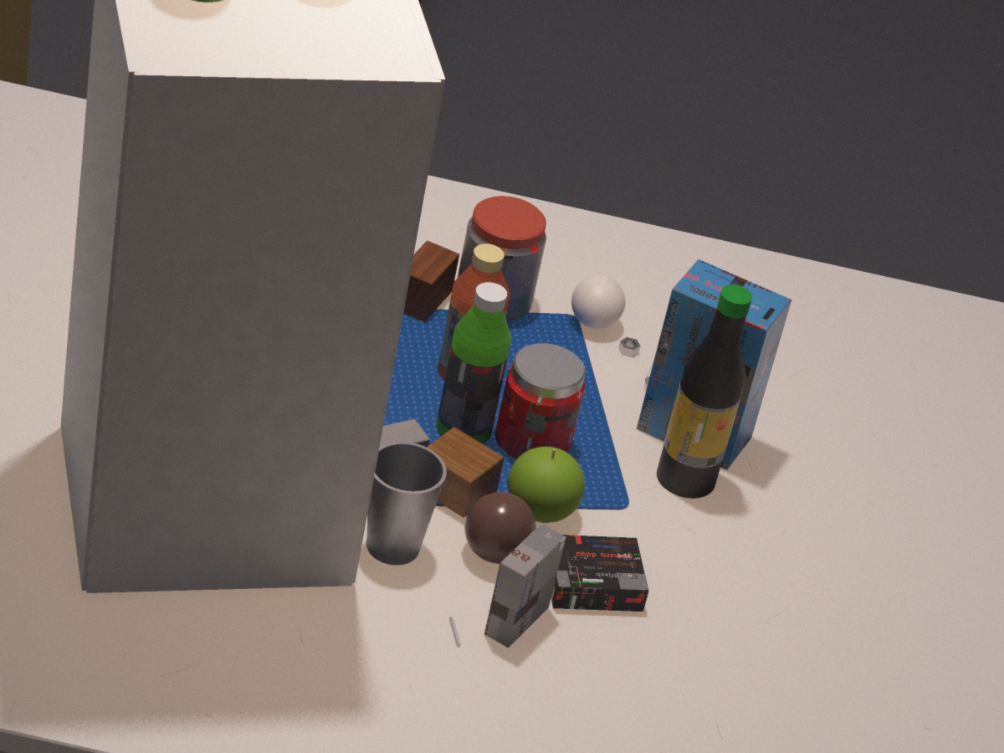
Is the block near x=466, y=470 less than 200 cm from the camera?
No
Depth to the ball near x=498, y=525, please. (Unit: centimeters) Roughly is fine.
244 cm
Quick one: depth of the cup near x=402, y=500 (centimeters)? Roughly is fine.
240 cm
